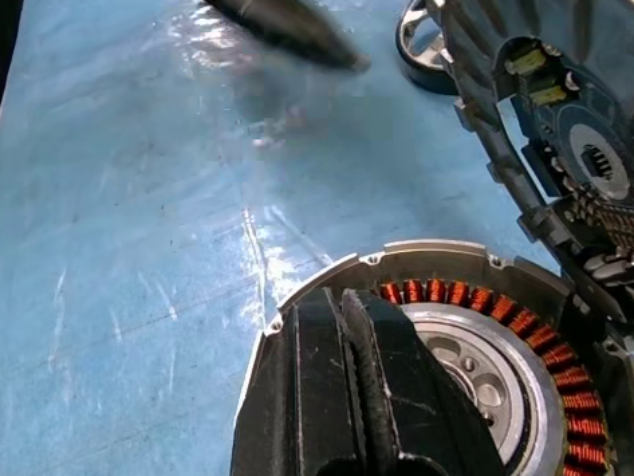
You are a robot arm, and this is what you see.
For the surface at (173, 160) versus the surface at (311, 262), the deeper object is the surface at (173, 160).
The depth of the surface at (51, 409) minus the depth of the surface at (515, 388) comes out to 0.050m.
Between the surface at (227, 247) and the surface at (528, 405), the one that lies farther from the camera is the surface at (227, 247).
The camera's distance to the surface at (307, 27) comes out to 0.191m.
A string stretched from the surface at (227, 247) to the surface at (528, 405) would measure 0.130m.
